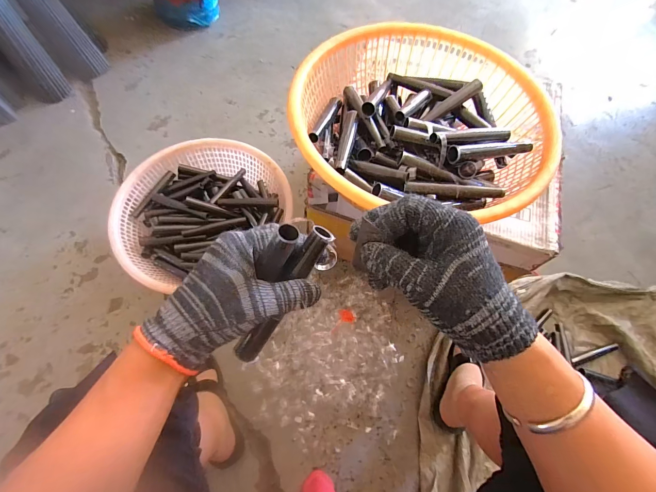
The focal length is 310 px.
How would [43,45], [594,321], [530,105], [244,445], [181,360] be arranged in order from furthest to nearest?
[43,45] > [594,321] > [244,445] > [530,105] > [181,360]

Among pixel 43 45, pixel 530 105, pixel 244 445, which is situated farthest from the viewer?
pixel 43 45

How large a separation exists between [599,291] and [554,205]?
0.375 meters

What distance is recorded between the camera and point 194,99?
996 millimetres

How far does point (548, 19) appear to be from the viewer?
1250 mm

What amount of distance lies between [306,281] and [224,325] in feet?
0.227

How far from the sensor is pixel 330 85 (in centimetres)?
55.0

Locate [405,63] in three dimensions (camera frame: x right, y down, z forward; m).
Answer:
(0.149, -0.350, 0.589)

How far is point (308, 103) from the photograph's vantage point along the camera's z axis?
50.6 centimetres

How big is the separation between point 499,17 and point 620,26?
59.4cm

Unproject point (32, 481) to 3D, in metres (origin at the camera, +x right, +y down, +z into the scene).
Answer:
(-0.169, 0.135, 0.175)

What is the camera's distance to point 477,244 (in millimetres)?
207

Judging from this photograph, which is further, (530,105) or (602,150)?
(602,150)

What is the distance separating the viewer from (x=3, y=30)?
86.8cm

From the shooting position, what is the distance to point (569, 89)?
110.0 centimetres

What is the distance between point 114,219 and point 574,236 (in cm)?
120.4

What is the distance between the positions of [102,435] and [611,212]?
1.155 meters

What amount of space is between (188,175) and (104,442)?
72.4 centimetres

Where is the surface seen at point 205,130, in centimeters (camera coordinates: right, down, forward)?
(-38.4, -36.1, 95.6)

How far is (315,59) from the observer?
1.629 ft

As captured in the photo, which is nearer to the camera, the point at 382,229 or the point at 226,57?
the point at 382,229

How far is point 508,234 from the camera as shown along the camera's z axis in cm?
52.3

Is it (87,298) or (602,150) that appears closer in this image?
(87,298)
